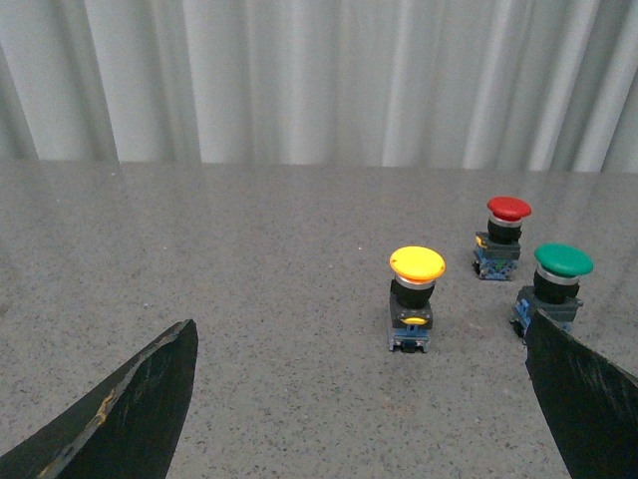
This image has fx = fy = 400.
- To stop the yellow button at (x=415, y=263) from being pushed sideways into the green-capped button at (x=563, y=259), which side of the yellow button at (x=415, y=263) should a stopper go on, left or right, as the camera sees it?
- Right
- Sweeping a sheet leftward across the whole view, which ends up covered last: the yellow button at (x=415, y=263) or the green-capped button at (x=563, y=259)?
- The yellow button
